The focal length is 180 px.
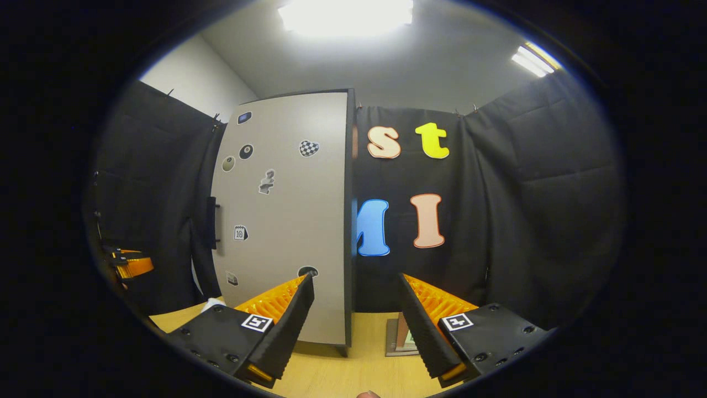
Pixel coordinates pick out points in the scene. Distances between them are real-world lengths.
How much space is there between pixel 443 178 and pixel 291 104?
30.35 inches

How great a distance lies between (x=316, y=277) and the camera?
0.33 metres

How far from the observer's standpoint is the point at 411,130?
0.87 metres

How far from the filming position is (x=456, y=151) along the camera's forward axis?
2.713 feet

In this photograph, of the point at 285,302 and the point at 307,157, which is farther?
the point at 307,157

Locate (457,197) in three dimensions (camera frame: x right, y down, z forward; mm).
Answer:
(521, -36, 784)

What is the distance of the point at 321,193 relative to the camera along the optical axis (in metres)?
0.36

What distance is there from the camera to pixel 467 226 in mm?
732

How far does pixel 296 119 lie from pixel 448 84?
81.80 inches

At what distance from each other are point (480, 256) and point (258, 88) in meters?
3.19

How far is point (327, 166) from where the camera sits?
0.36 m

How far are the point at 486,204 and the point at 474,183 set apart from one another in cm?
14.0

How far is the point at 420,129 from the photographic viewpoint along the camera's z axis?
86.4 centimetres

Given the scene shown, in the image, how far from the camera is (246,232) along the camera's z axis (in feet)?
1.19

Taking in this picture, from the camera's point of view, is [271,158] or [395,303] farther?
[395,303]

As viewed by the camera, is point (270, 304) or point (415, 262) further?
point (415, 262)

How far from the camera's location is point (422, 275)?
75.1 centimetres

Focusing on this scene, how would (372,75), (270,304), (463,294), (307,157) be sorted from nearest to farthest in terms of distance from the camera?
(270,304) < (307,157) < (463,294) < (372,75)

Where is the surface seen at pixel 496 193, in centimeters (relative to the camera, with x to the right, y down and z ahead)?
(66.3, -5.4, 62.6)

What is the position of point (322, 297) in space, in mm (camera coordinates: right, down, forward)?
(-69, 230, 326)

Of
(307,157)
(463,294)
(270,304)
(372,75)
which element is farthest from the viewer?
(372,75)

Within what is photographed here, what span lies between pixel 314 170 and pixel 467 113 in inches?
44.18

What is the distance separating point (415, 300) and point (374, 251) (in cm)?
71.0
